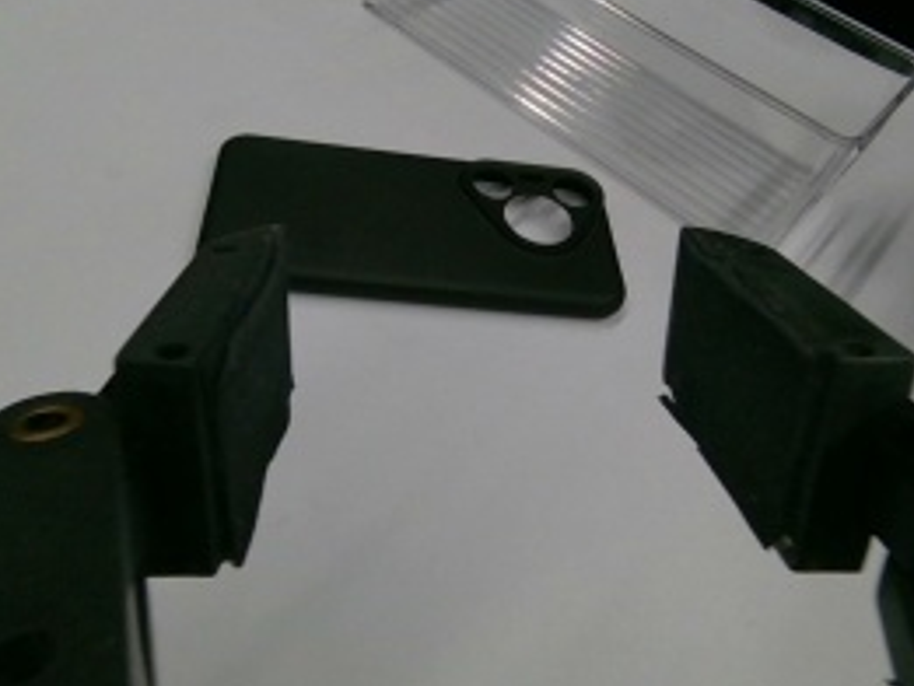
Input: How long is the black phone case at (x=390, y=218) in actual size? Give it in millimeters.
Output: 162 millimeters end to end.
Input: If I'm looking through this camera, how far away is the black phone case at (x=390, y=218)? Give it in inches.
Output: 11.8 inches or so.
